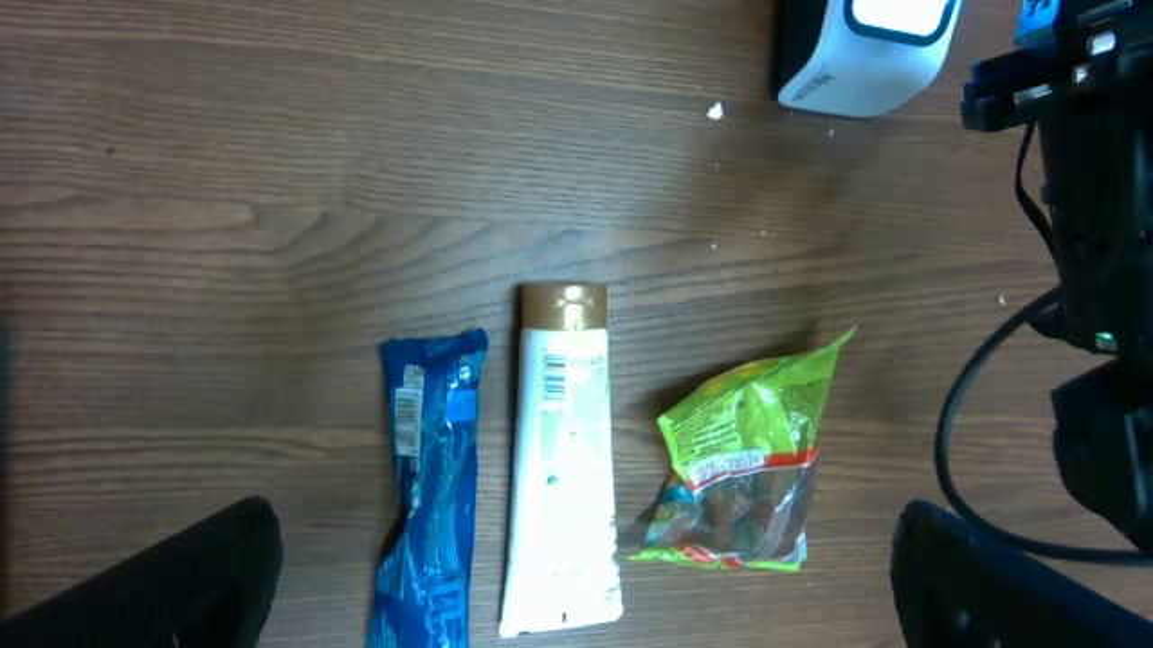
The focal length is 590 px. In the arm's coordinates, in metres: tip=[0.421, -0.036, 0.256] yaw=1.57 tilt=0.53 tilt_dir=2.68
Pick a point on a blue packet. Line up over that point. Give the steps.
Blue packet: at (435, 366)
Going straight down, the gripper lands at: (470, 392)
Gap right in the image ≈ -0.020 m
Gap up in the image ≈ 0.014 m
Image right, in the arm's axes = (cos(yaw), sin(yaw)) = (cos(1.57), sin(1.57)) = (0.001, 1.000)
Image up, in the arm's axes = (-sin(yaw), cos(yaw)) = (-1.000, 0.001)
Move = gap right × image right + gap up × image up = -0.020 × (0.001, 1.000) + 0.014 × (-1.000, 0.001) = (-0.014, -0.020) m
New position = tip + move = (0.421, -0.036) + (-0.014, -0.020) = (0.407, -0.056) m
Distance to move = √((-0.014)² + (-0.020)²) = 0.024 m
Lined up before the move (within 0.02 m)? 0.024 ≥ 0.02, so no
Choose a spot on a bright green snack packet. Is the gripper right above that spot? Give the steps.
Bright green snack packet: at (739, 431)
Going straight down, the gripper lands at: (470, 392)
Gap right in the image ≈ 0.160 m
Gap up in the image ≈ -0.026 m
Image right, in the arm's axes = (cos(yaw), sin(yaw)) = (cos(1.57), sin(1.57)) = (0.001, 1.000)
Image up, in the arm's axes = (-sin(yaw), cos(yaw)) = (-1.000, 0.001)
Move = gap right × image right + gap up × image up = 0.160 × (0.001, 1.000) + (-0.026) × (-1.000, 0.001) = (0.026, 0.160) m
New position = tip + move = (0.421, -0.036) + (0.026, 0.160) = (0.447, 0.124) m
Distance to move = √(0.026² + 0.160²) = 0.162 m
Lined up (within 0.02 m)? 0.162 ≥ 0.02, so no
